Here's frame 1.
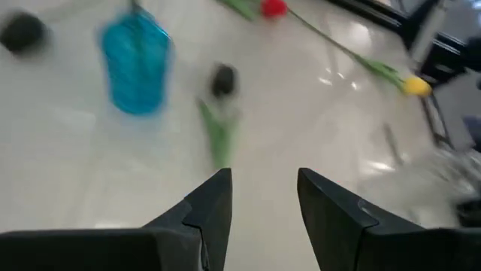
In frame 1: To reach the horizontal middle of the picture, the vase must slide right.
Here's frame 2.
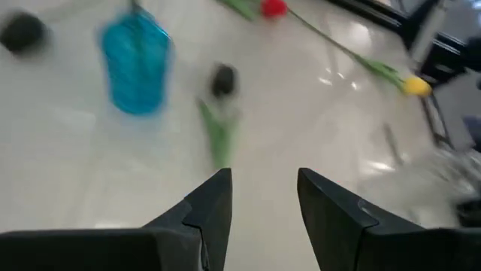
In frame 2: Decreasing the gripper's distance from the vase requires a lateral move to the left.
